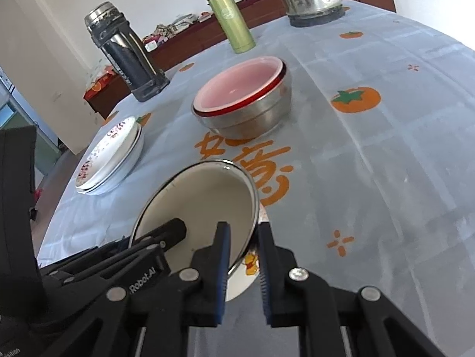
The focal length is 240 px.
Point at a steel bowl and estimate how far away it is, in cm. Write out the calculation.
Location: (248, 122)
Edge pixels: (207, 128), (291, 93)
Size in the image = √((291 − 207)² + (128 − 93)²) = 91 px
Physical size ≈ 10.2 cm
Distance = focal length × physical size ÷ size in the image = 240 × 10.2 ÷ 91 = 26.9 cm
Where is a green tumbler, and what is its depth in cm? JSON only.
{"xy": [220, 0], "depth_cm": 45.4}
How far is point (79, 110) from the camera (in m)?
2.935
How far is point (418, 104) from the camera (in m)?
0.203
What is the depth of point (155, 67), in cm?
60.8
